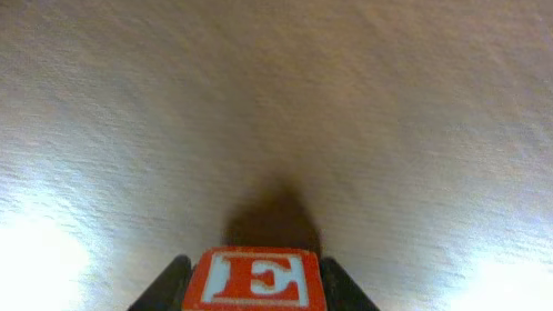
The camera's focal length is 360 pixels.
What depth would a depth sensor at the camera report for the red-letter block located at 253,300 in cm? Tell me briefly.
7.3cm.
